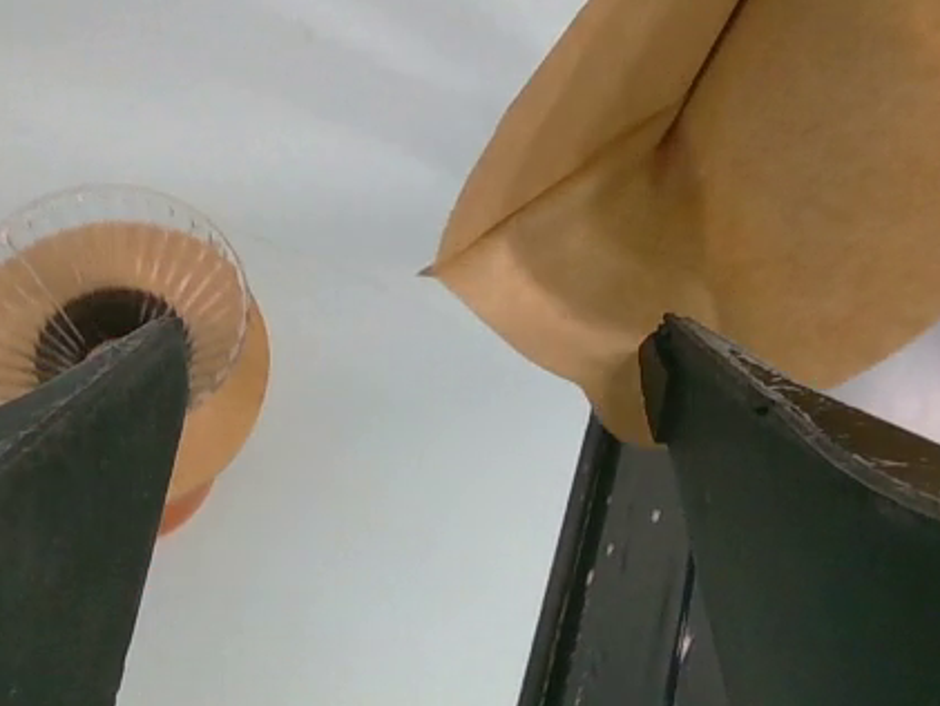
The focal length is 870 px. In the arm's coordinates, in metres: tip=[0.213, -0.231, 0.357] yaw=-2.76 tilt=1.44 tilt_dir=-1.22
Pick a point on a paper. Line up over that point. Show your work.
Paper: at (829, 88)
Spot straight below the gripper: (266, 623)
Gap right in the image ≈ 0.064 m
Gap up in the image ≈ 0.037 m
Image right, in the arm's axes = (cos(yaw), sin(yaw)) = (cos(-2.76), sin(-2.76)) = (-0.928, -0.372)
Image up, in the arm's axes = (-sin(yaw), cos(yaw)) = (0.372, -0.928)
Move = gap right × image right + gap up × image up = 0.064 × (-0.928, -0.372) + 0.037 × (0.372, -0.928) = (-0.046, -0.058) m
Goal = tip + move = (0.213, -0.231) + (-0.046, -0.058) = (0.167, -0.289) m
Distance to move = √((-0.046)² + (-0.058)²) = 0.074 m
Lined up to begin with (within 0.02 m)? 0.074 ≥ 0.02, so no
